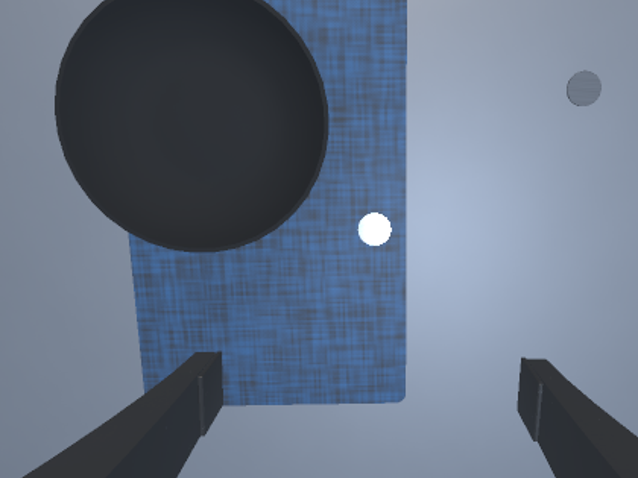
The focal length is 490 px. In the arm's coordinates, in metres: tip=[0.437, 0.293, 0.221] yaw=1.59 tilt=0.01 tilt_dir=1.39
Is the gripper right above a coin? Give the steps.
Coin: pixel (374, 228)
Going straight down, the gripper lands at: (372, 241)
Gap right in the picture ≈ 0.001 m
Gap up in the picture ≈ 0.010 m
Picture right, in the arm's axes = (cos(yaw), sin(yaw)) = (cos(1.59), sin(1.59)) = (-0.019, 1.000)
Picture up, in the arm's axes = (-sin(yaw), cos(yaw)) = (-1.000, -0.019)
Move = gap right · picture right + gap up · picture up = 0.001 · (-0.019, 1.000) + 0.010 · (-1.000, -0.019) = (-0.010, 0.001) m
New position = tip + move = (0.437, 0.293) + (-0.010, 0.001) = (0.427, 0.294) m
Distance to move = √((-0.010)² + 0.001²) = 0.010 m
Lined up (within 0.02 m)? 0.010 < 0.02, so yes
